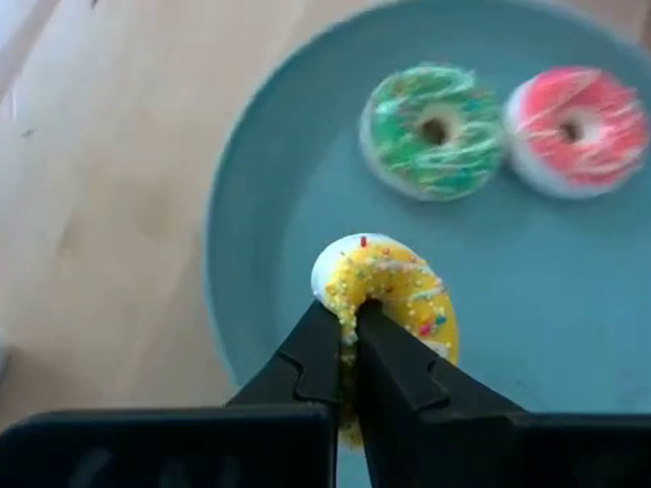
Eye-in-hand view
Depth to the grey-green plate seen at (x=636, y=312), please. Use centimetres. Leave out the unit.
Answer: 16.2
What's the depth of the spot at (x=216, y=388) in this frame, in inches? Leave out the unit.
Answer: 5.8
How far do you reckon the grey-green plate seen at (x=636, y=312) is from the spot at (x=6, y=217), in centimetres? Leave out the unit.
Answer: 22.9
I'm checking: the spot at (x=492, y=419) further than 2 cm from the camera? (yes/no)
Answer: Yes
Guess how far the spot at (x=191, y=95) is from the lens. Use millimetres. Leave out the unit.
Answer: 166
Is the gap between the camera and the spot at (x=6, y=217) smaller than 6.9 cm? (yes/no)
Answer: No
